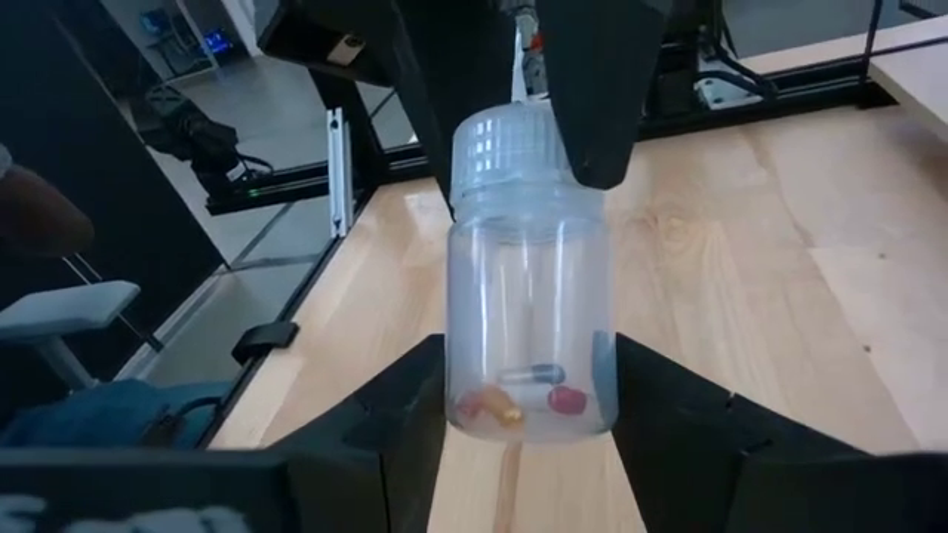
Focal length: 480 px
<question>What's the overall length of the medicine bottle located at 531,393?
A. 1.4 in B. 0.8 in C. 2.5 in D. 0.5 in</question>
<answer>C</answer>
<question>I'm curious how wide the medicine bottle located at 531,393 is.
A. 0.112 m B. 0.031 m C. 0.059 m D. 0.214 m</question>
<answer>B</answer>
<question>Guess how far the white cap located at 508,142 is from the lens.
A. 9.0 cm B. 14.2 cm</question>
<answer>A</answer>
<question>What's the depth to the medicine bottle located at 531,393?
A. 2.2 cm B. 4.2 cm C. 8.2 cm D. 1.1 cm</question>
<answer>C</answer>
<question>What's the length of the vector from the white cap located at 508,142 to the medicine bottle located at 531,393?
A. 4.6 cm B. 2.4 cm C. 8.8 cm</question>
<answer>A</answer>
